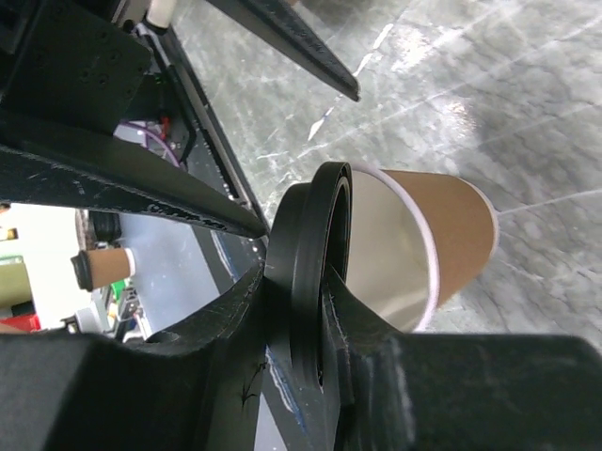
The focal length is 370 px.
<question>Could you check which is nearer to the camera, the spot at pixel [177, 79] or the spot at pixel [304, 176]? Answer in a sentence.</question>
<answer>The spot at pixel [304, 176] is closer to the camera.</answer>
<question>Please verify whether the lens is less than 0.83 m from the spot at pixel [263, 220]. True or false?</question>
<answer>true</answer>
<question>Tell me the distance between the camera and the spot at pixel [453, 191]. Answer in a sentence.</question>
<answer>Its depth is about 0.183 m.</answer>
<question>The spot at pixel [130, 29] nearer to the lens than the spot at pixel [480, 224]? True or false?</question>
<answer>true</answer>
